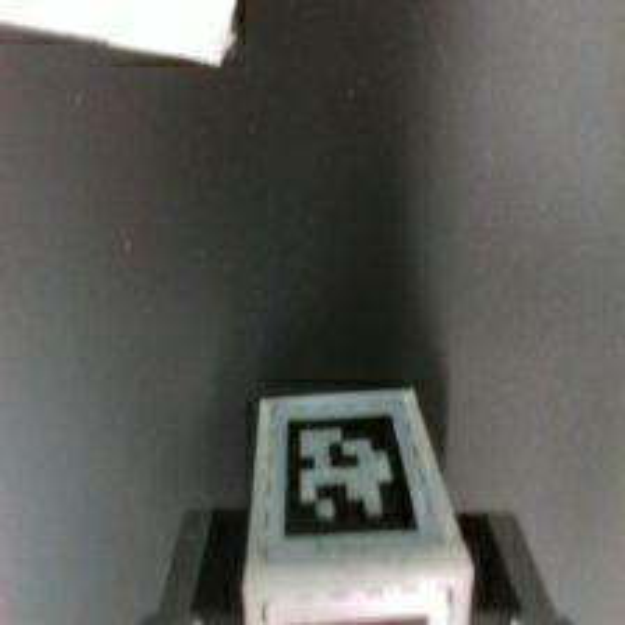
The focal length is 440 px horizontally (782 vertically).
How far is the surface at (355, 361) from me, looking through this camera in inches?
3.5 inches
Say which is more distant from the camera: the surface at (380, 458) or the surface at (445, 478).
The surface at (445, 478)
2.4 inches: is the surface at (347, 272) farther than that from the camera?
Yes
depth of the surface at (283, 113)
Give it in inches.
3.1 inches
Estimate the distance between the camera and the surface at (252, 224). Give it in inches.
3.3 inches
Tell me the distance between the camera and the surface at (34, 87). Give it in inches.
3.1 inches
